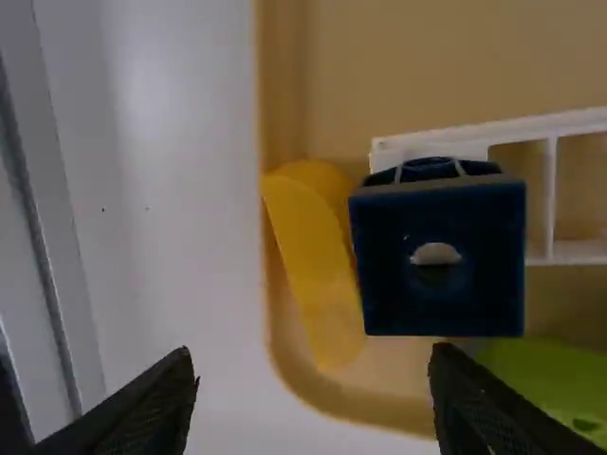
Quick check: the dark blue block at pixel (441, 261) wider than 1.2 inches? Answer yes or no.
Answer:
Yes.
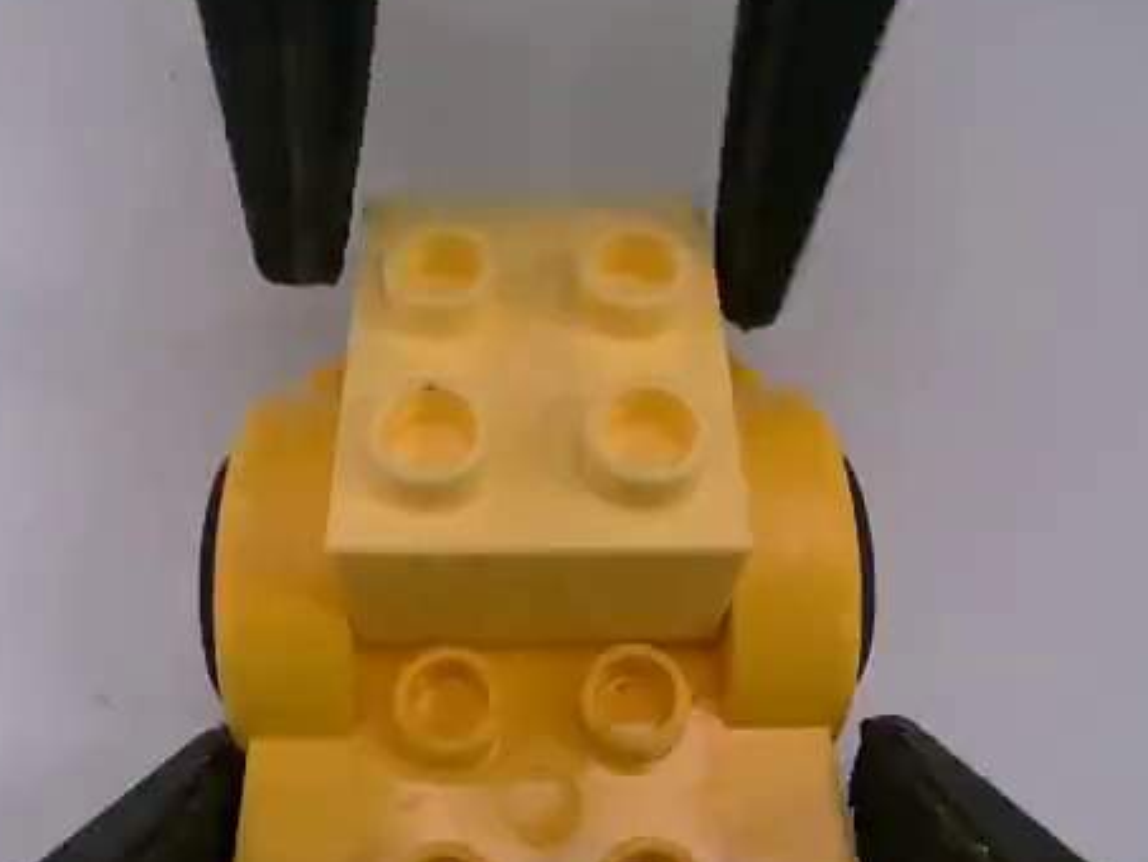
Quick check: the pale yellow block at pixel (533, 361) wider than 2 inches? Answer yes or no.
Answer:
No.
